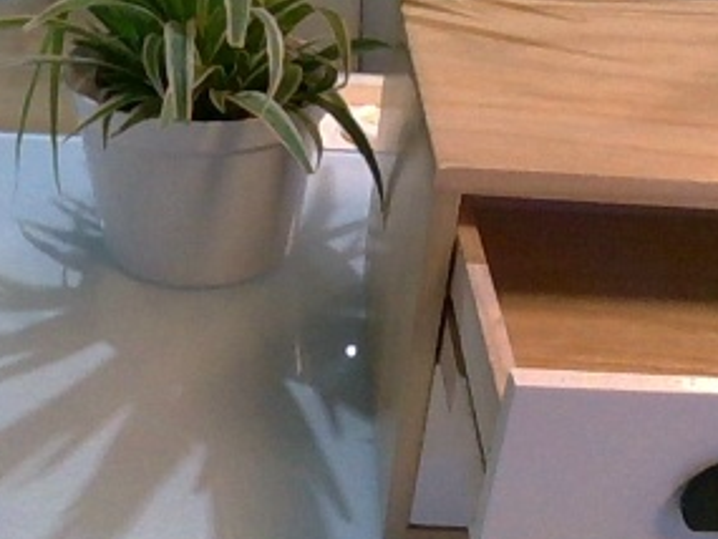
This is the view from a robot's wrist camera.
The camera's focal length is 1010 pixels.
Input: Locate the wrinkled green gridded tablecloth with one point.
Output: not found
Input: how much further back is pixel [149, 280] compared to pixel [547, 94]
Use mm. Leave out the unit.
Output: 234
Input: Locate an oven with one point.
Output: can't see any oven
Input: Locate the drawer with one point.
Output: [608, 462]
